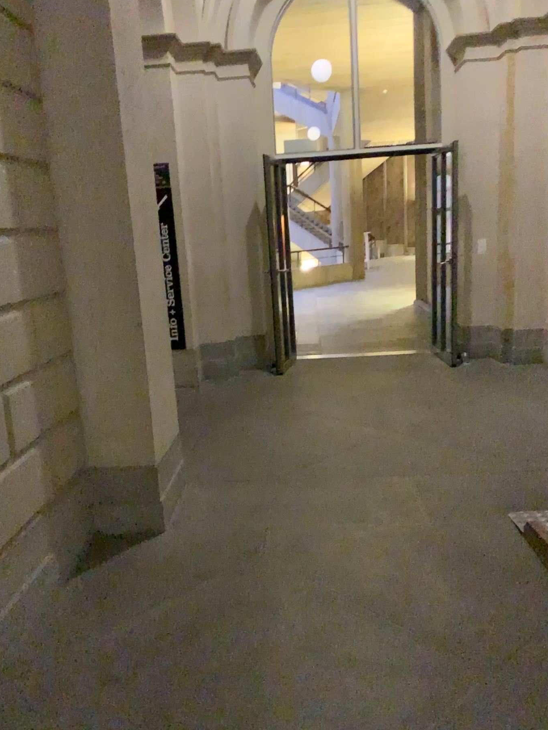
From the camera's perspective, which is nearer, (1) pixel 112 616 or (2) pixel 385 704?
(2) pixel 385 704

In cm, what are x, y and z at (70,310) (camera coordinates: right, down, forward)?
(-94, -25, 297)

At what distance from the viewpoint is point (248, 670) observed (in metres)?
2.15

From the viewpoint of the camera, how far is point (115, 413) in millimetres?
3145

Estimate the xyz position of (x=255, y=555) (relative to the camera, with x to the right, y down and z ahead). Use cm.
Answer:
(-9, 86, 291)

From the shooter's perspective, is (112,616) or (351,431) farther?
(351,431)

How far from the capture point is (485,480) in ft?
11.7

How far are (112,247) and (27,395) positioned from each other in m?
0.84

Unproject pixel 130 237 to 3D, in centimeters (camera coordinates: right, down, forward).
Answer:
(-68, -60, 303)

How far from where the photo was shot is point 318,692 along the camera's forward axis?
2036 millimetres

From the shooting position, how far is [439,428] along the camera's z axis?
14.7 feet

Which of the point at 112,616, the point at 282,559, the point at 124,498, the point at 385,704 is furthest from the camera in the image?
the point at 124,498

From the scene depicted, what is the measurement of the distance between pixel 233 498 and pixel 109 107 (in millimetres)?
2083

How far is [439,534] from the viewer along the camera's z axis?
2986 millimetres

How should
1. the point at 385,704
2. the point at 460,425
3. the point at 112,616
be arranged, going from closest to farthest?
the point at 385,704, the point at 112,616, the point at 460,425

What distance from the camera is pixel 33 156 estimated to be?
2600 mm

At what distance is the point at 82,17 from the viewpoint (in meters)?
2.77

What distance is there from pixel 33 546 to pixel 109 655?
558 mm

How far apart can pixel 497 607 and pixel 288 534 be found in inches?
40.7

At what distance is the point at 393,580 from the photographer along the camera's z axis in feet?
8.63

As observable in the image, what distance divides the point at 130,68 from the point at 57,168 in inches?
25.6

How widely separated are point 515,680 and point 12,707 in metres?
1.59

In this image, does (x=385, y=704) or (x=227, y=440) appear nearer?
(x=385, y=704)
